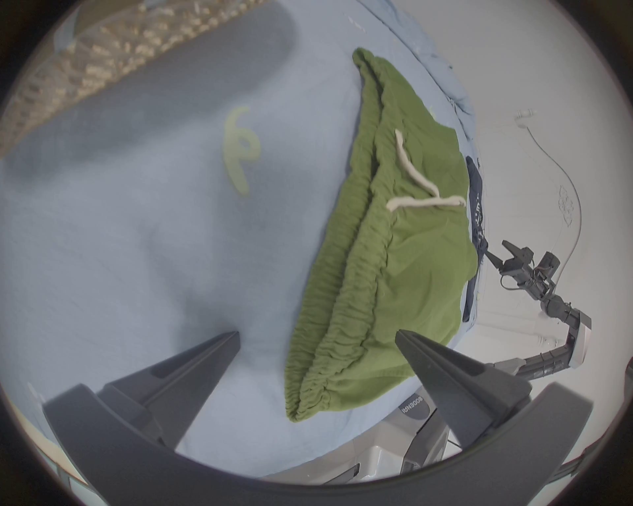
what depth is the spot at (287, 142) at
Report lengths in cm. Digits only.
9.4

For the spot at (218, 236) and the spot at (381, 114), which is farther from the camera?
spot at (381, 114)

In three-dimensional space, how far apart are the spot at (287, 142) and the spot at (381, 114) in cm? Digits only.
10.1

If you measured straight from the spot at (218, 236) to the spot at (394, 105) with a ruler, what would you get in cm? Digits only.
19.3

Is the spot at (373, 152) out past 4.7 cm from the camera?
yep

Less than 14 cm from the camera: is that where the spot at (384, 217) is?
yep

